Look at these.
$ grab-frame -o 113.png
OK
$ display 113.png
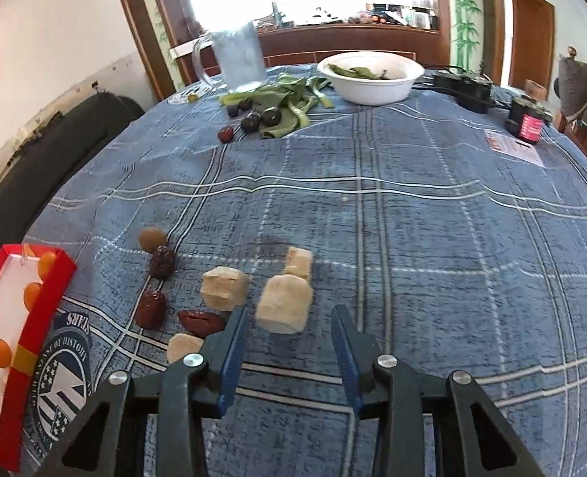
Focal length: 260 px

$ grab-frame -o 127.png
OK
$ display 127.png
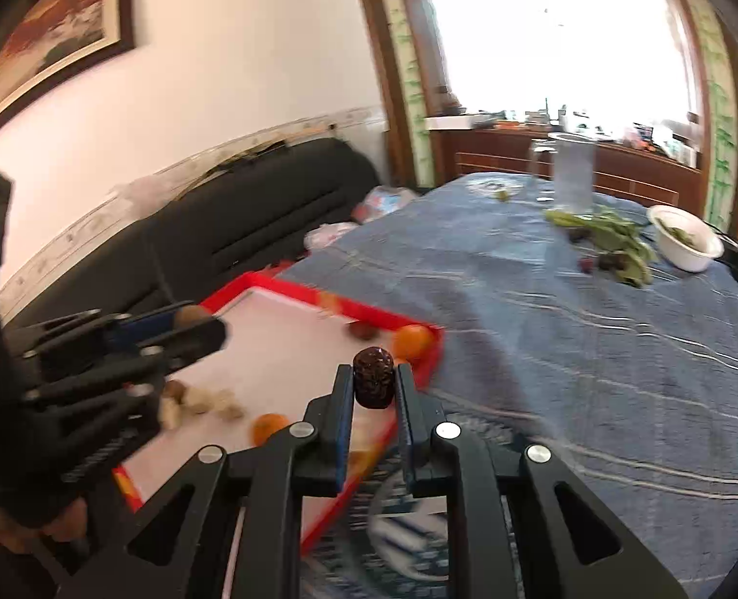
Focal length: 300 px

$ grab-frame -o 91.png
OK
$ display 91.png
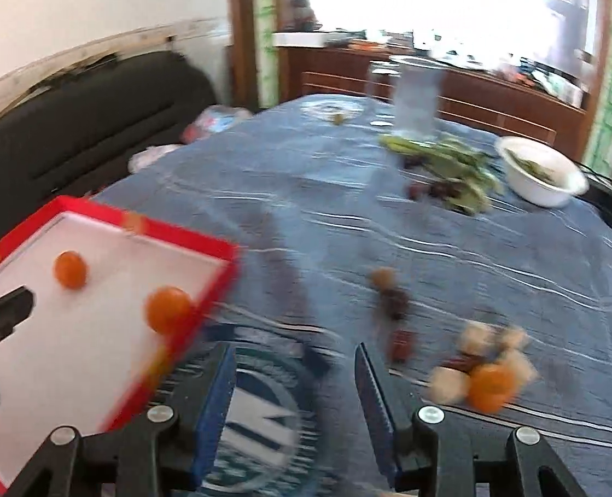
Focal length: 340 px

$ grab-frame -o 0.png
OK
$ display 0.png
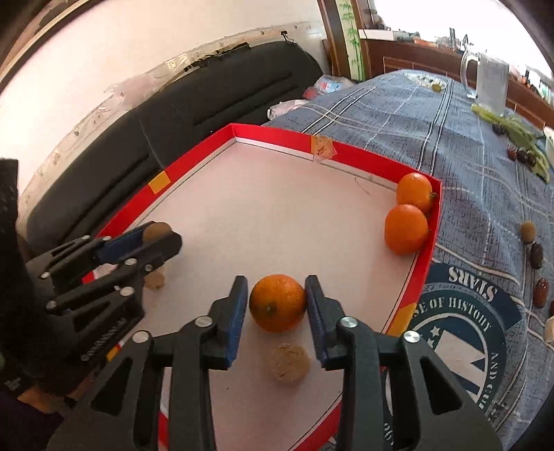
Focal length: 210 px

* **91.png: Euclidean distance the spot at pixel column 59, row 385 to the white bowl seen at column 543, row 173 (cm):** 62.3
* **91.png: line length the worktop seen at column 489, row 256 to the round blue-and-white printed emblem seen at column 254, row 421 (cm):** 27.0
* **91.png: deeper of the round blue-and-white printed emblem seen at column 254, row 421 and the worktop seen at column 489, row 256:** worktop
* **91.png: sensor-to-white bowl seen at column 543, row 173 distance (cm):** 41.0
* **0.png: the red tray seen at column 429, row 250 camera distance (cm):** 10.5
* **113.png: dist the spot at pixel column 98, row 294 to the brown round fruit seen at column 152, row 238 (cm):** 6.5
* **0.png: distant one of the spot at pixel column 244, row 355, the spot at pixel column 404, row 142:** spot at pixel column 404, row 142
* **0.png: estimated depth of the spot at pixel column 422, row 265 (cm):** 10.4
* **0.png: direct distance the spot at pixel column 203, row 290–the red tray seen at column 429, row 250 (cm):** 15.7
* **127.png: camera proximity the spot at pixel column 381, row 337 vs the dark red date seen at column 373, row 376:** dark red date seen at column 373, row 376
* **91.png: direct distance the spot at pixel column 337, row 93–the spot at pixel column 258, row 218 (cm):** 106.1
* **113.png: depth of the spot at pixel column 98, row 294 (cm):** 15.4
